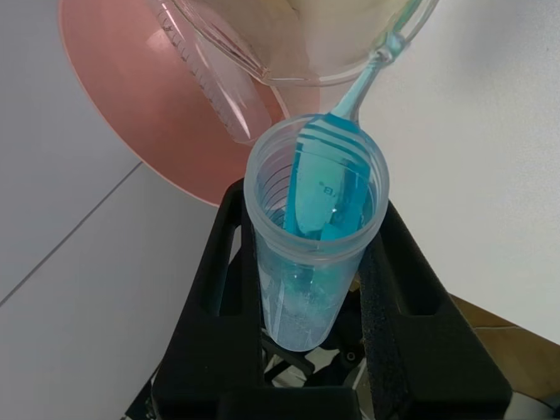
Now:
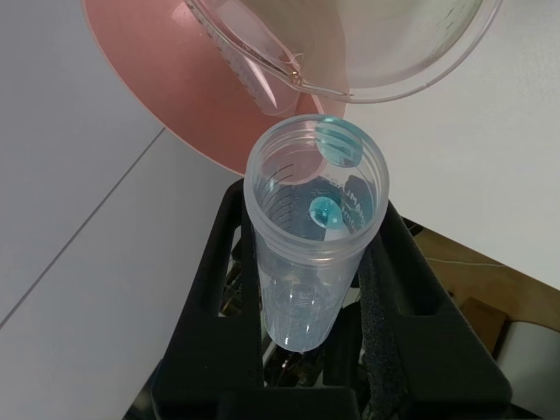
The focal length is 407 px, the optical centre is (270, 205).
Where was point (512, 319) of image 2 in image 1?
hidden
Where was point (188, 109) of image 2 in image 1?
[160, 139]
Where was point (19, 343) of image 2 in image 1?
out of view
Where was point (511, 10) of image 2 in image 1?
[468, 40]
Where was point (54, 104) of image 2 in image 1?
[21, 131]
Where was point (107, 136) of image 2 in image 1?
[75, 170]
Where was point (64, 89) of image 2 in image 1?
[33, 117]
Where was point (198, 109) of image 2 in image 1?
[169, 139]
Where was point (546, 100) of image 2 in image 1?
[506, 127]
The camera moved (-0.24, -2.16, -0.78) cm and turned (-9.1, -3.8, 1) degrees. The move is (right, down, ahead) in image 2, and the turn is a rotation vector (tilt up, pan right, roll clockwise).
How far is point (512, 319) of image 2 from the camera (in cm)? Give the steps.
In image 1: hidden, so can't triangulate
Estimated depth ≈ 197.0 cm
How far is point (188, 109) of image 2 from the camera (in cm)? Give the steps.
In image 1: (160, 139)
Lens distortion: small
With the camera's turn undone = (160, 139) rotated by (9.1, 3.8, -1) degrees = (183, 74)
Disparity in y = 74 - 109 = -35 px
Pixels from centre = 74 - 205 = -131 px
Depth = (focal length * move down - pixels from centre * move ahead) / disparity = (407 * (-2.16) - (-131) * (-0.78)) / (-35) = (-879.12 - 102.18) / (-35) = -981.3 / (-35) = 28.0 cm
